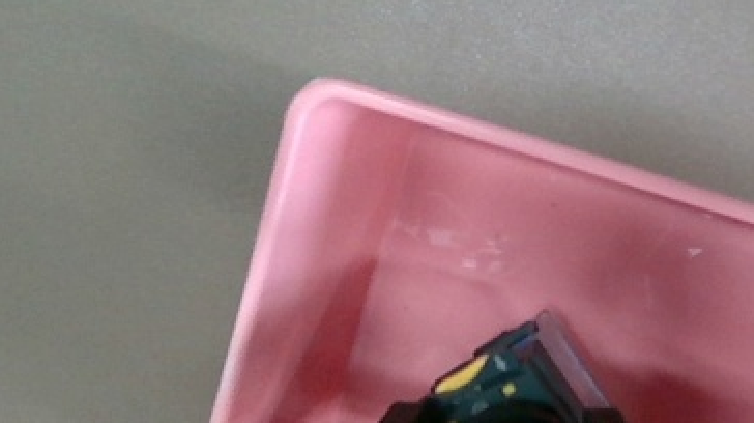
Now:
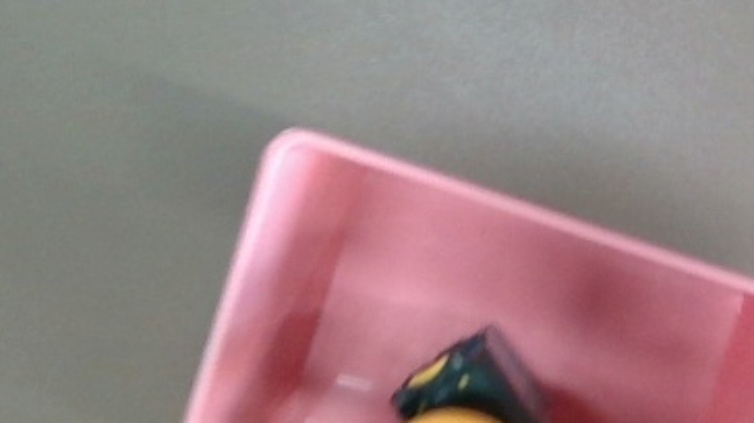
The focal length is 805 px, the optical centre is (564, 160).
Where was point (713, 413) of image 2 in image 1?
out of view
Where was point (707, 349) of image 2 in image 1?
out of view
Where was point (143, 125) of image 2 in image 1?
[145, 88]
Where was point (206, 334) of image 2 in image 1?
[228, 334]
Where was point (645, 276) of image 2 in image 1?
[749, 254]
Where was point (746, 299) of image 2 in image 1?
out of view
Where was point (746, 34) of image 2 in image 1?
out of view
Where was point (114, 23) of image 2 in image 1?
out of view
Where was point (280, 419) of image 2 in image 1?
out of view
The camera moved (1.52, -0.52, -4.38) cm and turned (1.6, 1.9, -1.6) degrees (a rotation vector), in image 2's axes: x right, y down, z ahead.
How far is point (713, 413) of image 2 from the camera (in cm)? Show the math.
In image 1: out of view, so can't triangulate
Depth by eye ≈ 25.0 cm
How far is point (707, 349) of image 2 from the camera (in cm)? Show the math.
In image 1: out of view, so can't triangulate
Depth by eye ≈ 25.7 cm
